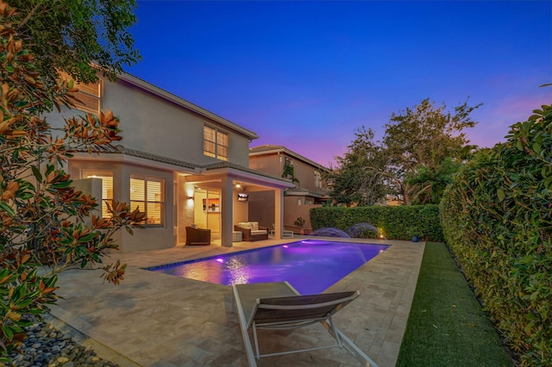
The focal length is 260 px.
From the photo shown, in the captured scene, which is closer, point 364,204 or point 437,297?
point 437,297

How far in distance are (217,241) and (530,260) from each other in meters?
14.8

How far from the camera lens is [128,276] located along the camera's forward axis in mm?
7207

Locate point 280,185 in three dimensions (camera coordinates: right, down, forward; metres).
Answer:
(0.33, 0.15, 18.33)

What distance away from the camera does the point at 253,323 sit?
3.01 m

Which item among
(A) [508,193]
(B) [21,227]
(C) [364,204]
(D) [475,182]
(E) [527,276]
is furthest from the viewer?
(C) [364,204]

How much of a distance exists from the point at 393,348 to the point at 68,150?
169 inches

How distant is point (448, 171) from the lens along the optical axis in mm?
18438

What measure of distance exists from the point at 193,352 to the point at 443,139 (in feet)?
90.2

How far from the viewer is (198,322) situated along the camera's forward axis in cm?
428

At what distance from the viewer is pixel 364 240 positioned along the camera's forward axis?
17125 mm

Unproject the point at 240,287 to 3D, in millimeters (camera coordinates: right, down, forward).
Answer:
(-666, 1935, 4902)

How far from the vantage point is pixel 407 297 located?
18.3 ft

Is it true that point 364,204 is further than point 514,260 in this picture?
Yes

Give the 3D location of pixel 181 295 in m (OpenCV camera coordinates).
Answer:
(-2.03, 2.42, 5.65)

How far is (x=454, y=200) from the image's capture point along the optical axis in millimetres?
6688

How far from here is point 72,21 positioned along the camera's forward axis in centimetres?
527

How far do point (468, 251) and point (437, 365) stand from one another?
125 inches

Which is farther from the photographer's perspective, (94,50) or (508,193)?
(94,50)

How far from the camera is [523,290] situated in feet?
9.07

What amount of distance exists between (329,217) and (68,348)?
61.5 ft

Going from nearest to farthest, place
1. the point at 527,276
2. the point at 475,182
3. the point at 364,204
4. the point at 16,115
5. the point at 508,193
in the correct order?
the point at 16,115, the point at 527,276, the point at 508,193, the point at 475,182, the point at 364,204

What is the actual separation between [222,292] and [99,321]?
92.3 inches
